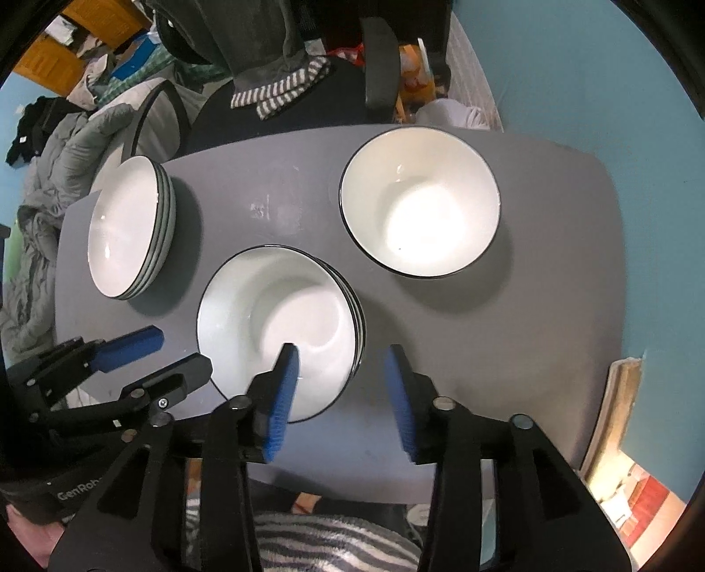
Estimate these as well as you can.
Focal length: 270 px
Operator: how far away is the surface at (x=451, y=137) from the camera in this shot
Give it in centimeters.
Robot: About 16.2 centimeters
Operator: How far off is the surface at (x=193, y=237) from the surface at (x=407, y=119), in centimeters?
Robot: About 64.7 centimeters
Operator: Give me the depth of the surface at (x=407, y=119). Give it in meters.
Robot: About 0.636 meters
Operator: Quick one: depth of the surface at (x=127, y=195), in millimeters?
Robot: About 267 millimeters
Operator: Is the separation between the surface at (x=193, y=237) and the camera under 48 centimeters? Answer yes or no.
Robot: Yes
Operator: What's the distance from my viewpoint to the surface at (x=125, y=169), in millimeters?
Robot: About 246 millimeters
